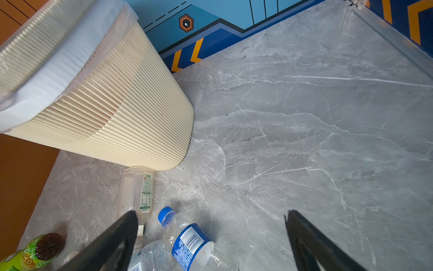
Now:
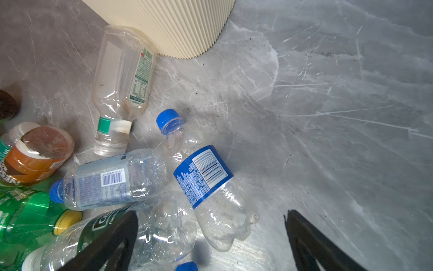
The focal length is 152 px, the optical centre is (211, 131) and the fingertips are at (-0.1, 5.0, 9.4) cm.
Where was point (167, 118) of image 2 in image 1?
[164, 213]
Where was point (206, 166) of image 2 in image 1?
[189, 239]
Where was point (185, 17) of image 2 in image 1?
[165, 148]
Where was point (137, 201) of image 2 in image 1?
out of view
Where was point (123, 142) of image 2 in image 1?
[139, 243]
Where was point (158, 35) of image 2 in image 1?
[152, 164]
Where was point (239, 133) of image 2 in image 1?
[213, 207]
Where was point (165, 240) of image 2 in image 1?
out of view
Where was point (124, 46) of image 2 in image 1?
[134, 175]
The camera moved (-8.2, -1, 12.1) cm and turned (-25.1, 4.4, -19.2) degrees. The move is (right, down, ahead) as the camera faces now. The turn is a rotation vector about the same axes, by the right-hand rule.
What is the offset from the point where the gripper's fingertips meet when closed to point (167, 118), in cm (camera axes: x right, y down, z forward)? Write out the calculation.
In image 1: (164, 213)
Lens distortion: small
With the camera's turn undone = (164, 213) rotated by (25.1, -4.4, 19.2) degrees = (144, 122)
Shift in x = 144 - 167 = -23 px
Pixels from centre = 144 - 211 = -67 px
Depth = (focal length · move right - pixels from centre · move ahead) / shift = (152 · (-8.2) - (-67) · 12.1) / (-23) = (-1246.4 - (-810.7)) / (-23) = -435.7 / (-23) = 18.9 cm
Right of the camera = (x - centre x) · depth / focal length = (167 - 211) · 18.9 / 152 = -5.5 cm
Down from the camera = (y - centre y) · depth / focal length = (118 - 131) · 18.9 / 152 = -1.6 cm
Offset = (right, down, depth) - fingertips = (-5.5, -1.6, 18.9) - (-0.1, 5.0, 9.4) = (-5.4, -6.6, 9.5) cm
Between the fingers? no
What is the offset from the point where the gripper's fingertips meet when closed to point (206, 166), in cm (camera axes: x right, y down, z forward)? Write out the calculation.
In image 1: (189, 239)
Lens distortion: small
With the camera's turn undone = (189, 239) rotated by (25.1, -4.4, 19.2) degrees = (162, 148)
Shift in x = 162 - 206 = -44 px
Pixels from centre = 162 - 211 = -49 px
Depth = (focal length · move right - pixels from centre · move ahead) / shift = (152 · (-8.2) - (-49) · 12.1) / (-44) = (-1246.4 - (-592.9)) / (-44) = -653.5 / (-44) = 14.9 cm
Right of the camera ≈ -0.5 cm
Down from the camera ≈ 3.2 cm
Offset = (right, down, depth) - fingertips = (-0.5, 3.2, 14.9) - (-0.1, 5.0, 9.4) = (-0.4, -1.8, 5.5) cm
Between the fingers? no
